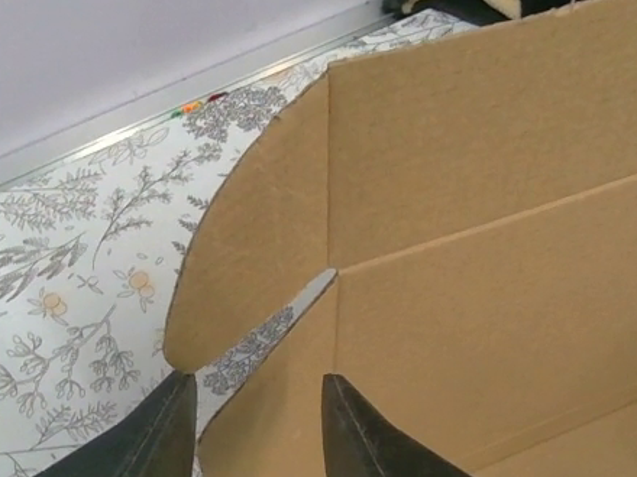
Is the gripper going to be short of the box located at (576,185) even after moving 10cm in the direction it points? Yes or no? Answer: No.
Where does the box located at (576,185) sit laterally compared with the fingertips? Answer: Right by 9cm.
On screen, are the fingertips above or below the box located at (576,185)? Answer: Below.
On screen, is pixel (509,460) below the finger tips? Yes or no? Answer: Yes.
